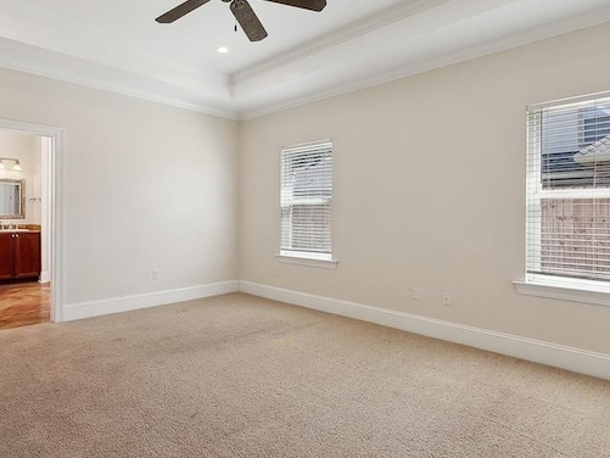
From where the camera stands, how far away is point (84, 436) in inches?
81.5

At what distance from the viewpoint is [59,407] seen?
7.79ft

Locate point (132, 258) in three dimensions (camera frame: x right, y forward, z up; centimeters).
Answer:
(-222, 486, -38)

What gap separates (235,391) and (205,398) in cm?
22

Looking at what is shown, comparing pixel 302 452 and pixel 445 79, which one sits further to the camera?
pixel 445 79

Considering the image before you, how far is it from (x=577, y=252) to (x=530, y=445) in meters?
1.78

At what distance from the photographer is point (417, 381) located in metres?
2.96

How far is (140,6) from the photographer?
3351mm

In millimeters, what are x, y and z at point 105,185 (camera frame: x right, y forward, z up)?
(-2442, 4580, 528)

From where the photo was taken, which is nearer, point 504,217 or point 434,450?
point 434,450

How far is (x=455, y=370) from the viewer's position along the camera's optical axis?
3.18m

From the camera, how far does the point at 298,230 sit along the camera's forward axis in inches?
213

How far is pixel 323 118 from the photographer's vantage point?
16.4 ft

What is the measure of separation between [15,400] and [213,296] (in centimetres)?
332

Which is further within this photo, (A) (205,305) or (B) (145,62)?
(A) (205,305)

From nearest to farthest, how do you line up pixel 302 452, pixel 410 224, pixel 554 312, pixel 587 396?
1. pixel 302 452
2. pixel 587 396
3. pixel 554 312
4. pixel 410 224

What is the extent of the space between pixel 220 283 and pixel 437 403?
13.0 feet

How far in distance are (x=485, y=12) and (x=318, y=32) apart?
1.60 m

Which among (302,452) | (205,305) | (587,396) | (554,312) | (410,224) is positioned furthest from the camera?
(205,305)

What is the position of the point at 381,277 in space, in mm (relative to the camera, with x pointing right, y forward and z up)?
(855, 4463, -539)

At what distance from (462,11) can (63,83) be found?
4119mm

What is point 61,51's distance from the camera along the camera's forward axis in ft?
12.0

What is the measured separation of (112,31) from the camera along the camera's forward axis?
12.5 ft
